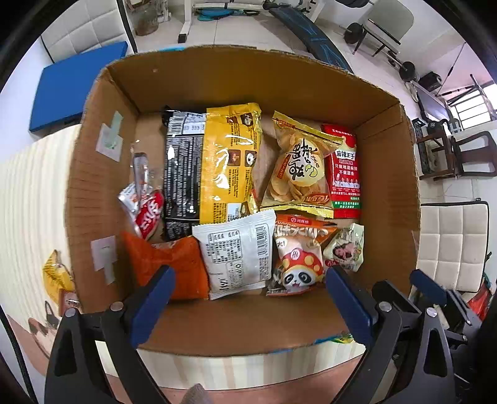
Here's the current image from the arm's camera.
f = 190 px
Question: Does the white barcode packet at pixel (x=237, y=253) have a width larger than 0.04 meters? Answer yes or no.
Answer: yes

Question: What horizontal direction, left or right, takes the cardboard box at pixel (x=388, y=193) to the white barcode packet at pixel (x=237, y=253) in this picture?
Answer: left

